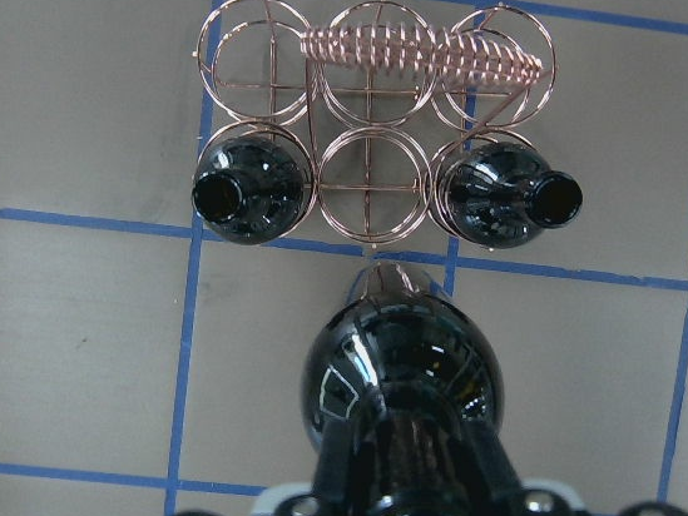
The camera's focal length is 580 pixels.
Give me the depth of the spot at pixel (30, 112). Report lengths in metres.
0.525 m.
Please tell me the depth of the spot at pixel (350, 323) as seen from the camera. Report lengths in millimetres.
Around 206 mm.
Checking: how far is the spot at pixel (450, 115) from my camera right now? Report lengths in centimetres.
Maybe 52.2 cm.
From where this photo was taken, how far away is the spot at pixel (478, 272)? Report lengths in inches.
Roughly 21.3 in.
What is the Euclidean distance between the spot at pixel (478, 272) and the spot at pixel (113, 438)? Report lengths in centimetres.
Roughly 37.7 cm in a straight line.
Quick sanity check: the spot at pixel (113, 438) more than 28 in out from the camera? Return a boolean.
false
